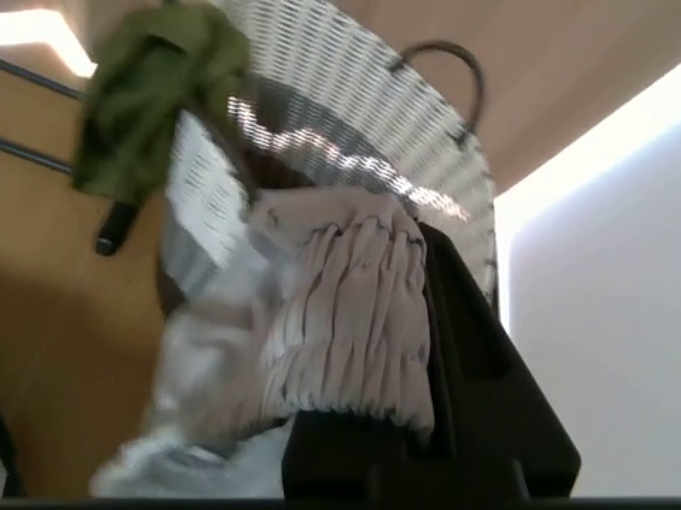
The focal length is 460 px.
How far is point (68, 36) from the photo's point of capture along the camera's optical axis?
2.920 feet

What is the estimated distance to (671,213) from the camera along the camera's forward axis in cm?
73.2

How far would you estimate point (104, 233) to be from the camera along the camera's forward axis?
772 mm

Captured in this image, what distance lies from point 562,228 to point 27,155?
3.260 feet

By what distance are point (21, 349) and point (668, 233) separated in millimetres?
1023

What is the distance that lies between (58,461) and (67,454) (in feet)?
0.041

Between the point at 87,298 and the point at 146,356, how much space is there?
5.13 inches

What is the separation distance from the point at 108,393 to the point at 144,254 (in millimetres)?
230

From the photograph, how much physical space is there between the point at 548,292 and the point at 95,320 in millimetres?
823

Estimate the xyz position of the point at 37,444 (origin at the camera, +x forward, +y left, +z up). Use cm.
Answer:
(66.3, 42.5, -26.7)

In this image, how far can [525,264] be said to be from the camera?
0.988 m

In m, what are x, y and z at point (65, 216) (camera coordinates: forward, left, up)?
(0.774, 0.449, 0.064)

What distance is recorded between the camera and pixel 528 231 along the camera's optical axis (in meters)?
1.018

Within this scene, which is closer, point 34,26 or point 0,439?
point 0,439

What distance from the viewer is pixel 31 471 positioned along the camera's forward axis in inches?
25.64

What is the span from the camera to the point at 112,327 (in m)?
0.748

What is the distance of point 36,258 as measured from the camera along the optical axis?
737mm

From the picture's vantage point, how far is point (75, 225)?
775 mm

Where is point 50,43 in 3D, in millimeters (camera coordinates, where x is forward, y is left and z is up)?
(870, 533, 391)
